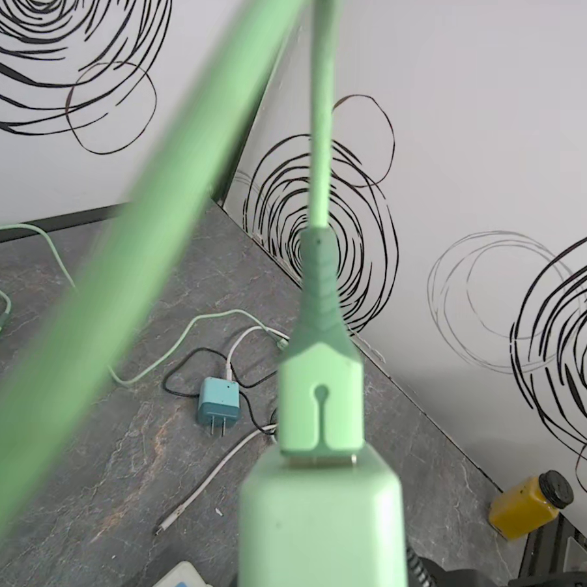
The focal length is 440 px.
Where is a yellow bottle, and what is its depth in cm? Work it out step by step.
Pixel: (528, 508)
Edges: (493, 526), (568, 483)
Size in pixels = √((568 - 493)² + (526 - 483)²) = 86 px
True size ≈ 11.2 cm
Depth = focal length × true size / size in pixels = 440 × 11.2 / 86 = 57.3 cm
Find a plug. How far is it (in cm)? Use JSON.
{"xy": [322, 572], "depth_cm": 6.4}
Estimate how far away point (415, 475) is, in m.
0.583
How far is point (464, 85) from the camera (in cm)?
54.1
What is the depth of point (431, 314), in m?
0.671
